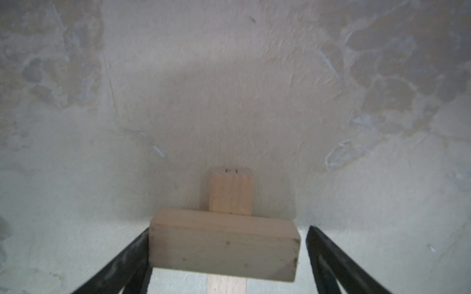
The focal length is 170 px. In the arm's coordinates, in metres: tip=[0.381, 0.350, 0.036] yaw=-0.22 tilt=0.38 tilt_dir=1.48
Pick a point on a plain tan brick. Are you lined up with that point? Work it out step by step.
Plain tan brick: pixel (224, 244)
Where the gripper would land: (231, 239)
Error right in the image ~ -0.003 m
Error up in the image ~ 0.007 m (measured in the arm's xy plane; from this camera angle, the point appears below the landing spot)
Image right, in the arm's axes = (cos(yaw), sin(yaw)) = (cos(-0.22), sin(-0.22)) = (0.976, -0.218)
Image up, in the arm's axes = (-sin(yaw), cos(yaw)) = (0.218, 0.976)
Move = error right * image right + error up * image up = -0.003 * (0.976, -0.218) + 0.007 * (0.218, 0.976) = (-0.001, 0.007) m
Goal = tip + move = (0.381, 0.350) + (-0.001, 0.007) = (0.380, 0.357) m
Length of the move = sqrt((-0.001)**2 + 0.007**2) = 0.007 m
Lined up (within 0.02 m)? 0.007 < 0.02, so yes
